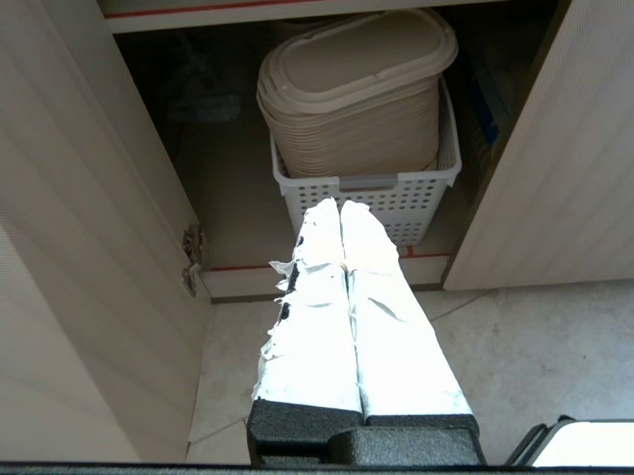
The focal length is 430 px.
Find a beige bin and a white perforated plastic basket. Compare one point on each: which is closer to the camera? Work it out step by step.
Beige bin: pixel (347, 76), depth ≈ 50.7 cm
White perforated plastic basket: pixel (400, 195), depth ≈ 62.2 cm
Compare the depths: 50.7 < 62.2
Closer to the camera: beige bin
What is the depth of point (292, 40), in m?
0.542
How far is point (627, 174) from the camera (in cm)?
49.1
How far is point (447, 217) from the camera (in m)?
0.741
